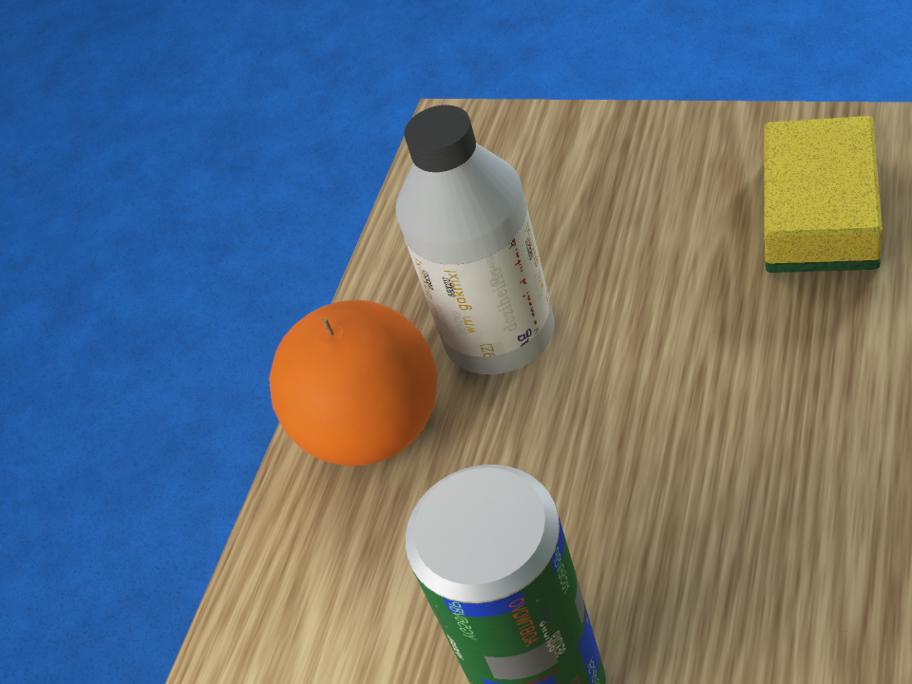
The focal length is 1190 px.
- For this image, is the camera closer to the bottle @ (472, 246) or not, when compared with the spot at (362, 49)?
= Yes.
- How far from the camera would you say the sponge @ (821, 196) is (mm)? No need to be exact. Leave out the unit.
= 601
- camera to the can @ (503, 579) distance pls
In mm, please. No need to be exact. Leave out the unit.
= 384
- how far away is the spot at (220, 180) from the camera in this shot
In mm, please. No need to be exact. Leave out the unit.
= 1805
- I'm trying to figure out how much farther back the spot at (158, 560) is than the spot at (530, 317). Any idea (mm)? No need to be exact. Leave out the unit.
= 789
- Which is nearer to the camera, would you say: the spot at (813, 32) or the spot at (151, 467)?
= spot at (151, 467)
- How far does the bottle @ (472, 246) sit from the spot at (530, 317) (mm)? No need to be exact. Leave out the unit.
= 67
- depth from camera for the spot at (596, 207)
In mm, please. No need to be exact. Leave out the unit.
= 673
